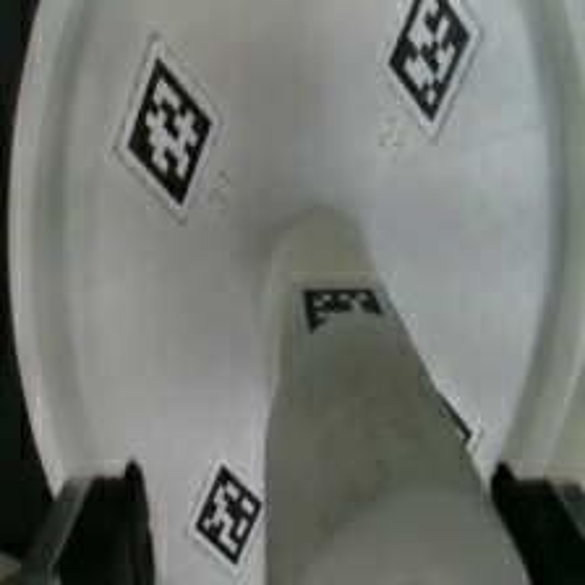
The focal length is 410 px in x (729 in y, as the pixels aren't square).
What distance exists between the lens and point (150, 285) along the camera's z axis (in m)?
0.15

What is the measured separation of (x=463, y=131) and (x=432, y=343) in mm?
47

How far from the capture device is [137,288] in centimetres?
14.7

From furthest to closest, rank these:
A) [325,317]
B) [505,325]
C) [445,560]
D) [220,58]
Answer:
[505,325]
[220,58]
[325,317]
[445,560]

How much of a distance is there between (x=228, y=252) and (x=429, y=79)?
78mm

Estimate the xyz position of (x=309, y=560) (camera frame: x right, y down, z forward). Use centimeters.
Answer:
(0.2, 2.5, 6.6)

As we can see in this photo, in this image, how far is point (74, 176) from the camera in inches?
5.40

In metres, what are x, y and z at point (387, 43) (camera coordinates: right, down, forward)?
(0.031, -0.046, 0.138)

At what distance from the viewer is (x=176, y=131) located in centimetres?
13.8

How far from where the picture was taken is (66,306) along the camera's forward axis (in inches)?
5.67

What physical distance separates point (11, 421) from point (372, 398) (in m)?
0.14

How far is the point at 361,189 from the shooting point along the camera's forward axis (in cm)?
14.8

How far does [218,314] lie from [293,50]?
5.9 centimetres

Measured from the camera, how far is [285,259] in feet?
0.46

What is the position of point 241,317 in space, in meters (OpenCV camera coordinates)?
(-0.020, 0.006, 0.153)

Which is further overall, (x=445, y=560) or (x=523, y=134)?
(x=523, y=134)

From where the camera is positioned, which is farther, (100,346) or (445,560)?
(100,346)

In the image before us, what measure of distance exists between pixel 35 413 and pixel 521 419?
0.18 m

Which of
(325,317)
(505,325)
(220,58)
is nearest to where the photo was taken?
(325,317)

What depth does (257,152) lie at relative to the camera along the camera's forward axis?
142 millimetres

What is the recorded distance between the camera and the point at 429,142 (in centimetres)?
14.7

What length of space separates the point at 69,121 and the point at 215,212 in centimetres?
4.9

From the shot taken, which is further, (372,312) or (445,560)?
(372,312)
